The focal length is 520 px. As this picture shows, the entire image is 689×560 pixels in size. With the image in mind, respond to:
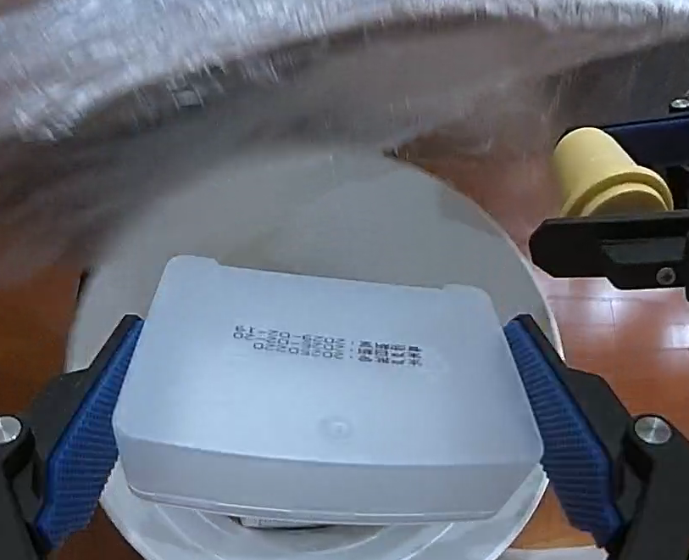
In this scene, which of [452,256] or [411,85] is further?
[452,256]

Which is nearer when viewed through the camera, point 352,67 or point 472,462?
point 472,462

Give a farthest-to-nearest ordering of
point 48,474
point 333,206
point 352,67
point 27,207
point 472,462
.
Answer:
point 333,206 > point 352,67 > point 27,207 > point 472,462 > point 48,474

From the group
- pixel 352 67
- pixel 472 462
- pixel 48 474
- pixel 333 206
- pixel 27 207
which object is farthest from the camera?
pixel 333 206

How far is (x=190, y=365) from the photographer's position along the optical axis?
99 millimetres

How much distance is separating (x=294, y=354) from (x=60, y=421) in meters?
0.047

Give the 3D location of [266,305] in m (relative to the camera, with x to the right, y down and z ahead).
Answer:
(-0.017, 0.006, 0.114)

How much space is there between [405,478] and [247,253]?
9.41 inches

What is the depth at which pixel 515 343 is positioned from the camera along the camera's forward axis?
4.41 inches

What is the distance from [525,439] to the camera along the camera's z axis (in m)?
0.098

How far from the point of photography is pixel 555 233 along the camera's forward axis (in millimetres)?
132

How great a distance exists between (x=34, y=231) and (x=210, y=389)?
7.3 cm

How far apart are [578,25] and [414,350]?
0.169 m

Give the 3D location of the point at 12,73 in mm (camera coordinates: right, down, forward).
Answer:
(-89, -52, 112)

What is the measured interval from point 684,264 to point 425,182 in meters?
0.216

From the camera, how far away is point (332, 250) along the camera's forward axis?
337mm

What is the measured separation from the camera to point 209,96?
13.0 centimetres

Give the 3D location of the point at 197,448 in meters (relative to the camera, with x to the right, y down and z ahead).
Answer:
(-0.025, 0.030, 0.087)

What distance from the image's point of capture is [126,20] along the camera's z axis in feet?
0.416

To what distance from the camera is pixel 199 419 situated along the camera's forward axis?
0.091 m

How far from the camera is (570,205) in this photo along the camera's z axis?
0.136m

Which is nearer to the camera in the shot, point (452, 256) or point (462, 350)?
point (462, 350)

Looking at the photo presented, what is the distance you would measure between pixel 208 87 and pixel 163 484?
0.098m
